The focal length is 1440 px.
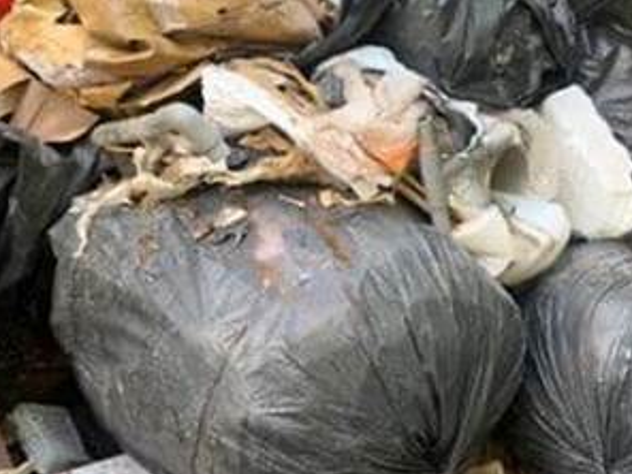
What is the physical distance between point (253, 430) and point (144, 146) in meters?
0.59

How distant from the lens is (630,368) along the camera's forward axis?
2.43 meters

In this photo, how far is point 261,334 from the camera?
2201mm

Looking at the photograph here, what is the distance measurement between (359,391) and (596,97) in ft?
3.35

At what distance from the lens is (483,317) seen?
2.32 meters

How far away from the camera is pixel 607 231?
2.71 meters

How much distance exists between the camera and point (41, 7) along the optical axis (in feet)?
8.87

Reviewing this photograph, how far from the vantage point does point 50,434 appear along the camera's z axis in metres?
2.52

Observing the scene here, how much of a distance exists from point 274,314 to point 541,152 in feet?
2.59

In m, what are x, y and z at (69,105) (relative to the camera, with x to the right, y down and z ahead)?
(-0.45, -0.24, 2.61)

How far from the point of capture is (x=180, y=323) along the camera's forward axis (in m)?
2.25

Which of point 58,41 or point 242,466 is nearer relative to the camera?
point 242,466

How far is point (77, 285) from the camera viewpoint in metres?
2.40

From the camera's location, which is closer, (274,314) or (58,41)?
(274,314)

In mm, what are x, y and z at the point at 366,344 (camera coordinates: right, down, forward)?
(76, 163, 2202)

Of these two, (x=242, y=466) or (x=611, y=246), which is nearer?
(x=242, y=466)

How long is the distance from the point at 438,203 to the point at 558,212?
1.02ft

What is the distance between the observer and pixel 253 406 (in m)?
2.17

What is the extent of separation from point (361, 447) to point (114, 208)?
1.91ft

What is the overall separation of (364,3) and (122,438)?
0.92 meters

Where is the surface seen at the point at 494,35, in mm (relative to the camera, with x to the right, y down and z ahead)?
(339, -383, 2712)
